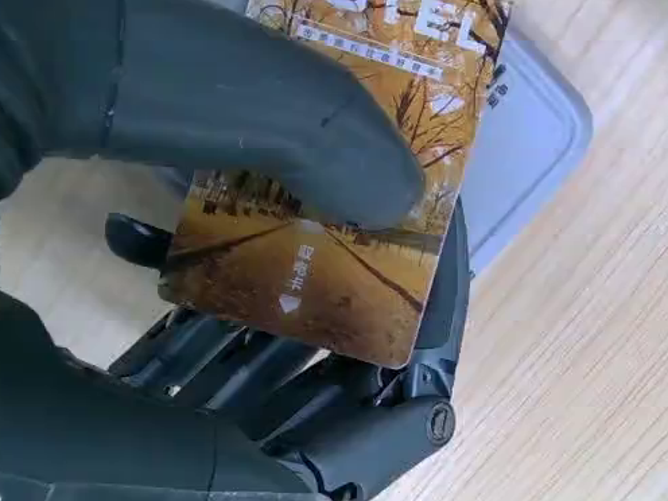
1. Is the camera more than 310 mm away from the spot at (556,248)? True or false?
false
2. Is the camera more than 400 mm away from the spot at (665,364)? True or false?
false
3. Is the camera more than 400 mm away from the spot at (538,295)? True or false?
false
4. Is the camera more than 100 mm away from the spot at (660,226)? True or false?
true
5. Is the camera more than 80 mm away from the spot at (649,287)? True or false?
true
6. Is the camera more than 300 mm away from the spot at (547,229)? True or false?
false
7. What's the camera's distance to the spot at (645,109)? Tell me briefly.
Somewhere near 163 mm.
8. how far between the spot at (556,248) and the spot at (665,364)
Tell me briefly.
Close to 63 mm.
